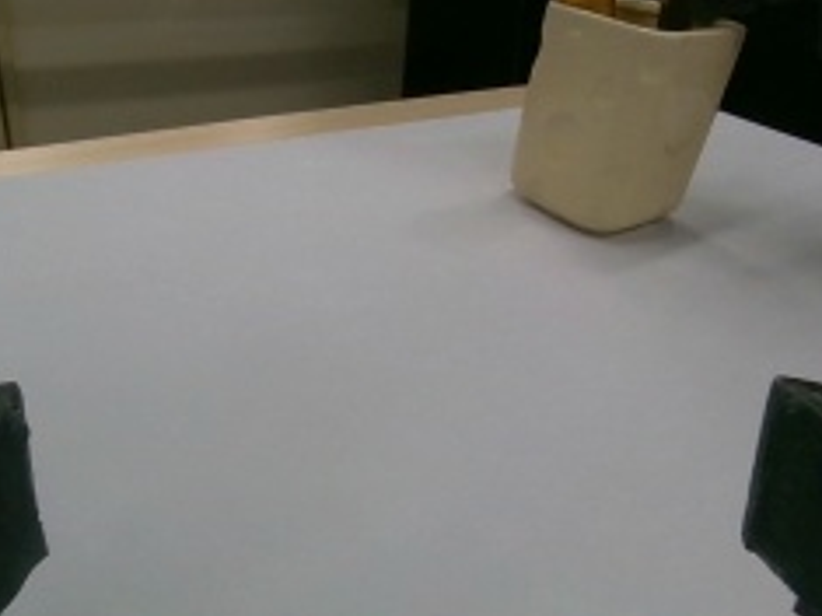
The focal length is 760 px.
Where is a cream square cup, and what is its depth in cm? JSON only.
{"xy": [627, 89], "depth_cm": 37.4}
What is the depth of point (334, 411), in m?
0.28
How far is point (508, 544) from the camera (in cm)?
23.3
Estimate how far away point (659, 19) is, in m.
0.39
